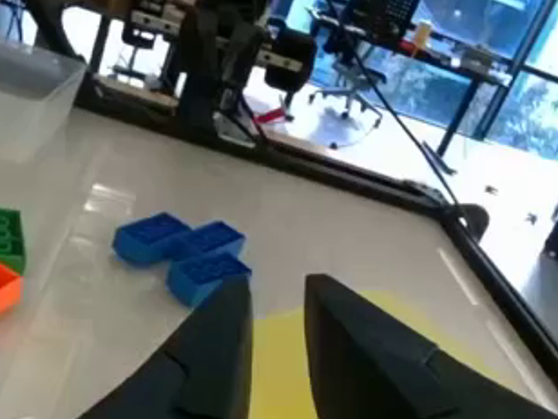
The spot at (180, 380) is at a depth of 0.07 m.
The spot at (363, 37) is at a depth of 3.94 m.
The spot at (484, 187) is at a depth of 4.26 m.
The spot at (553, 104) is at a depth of 4.68 m.
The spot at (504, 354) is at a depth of 0.56 m.
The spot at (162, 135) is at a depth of 0.75 m.
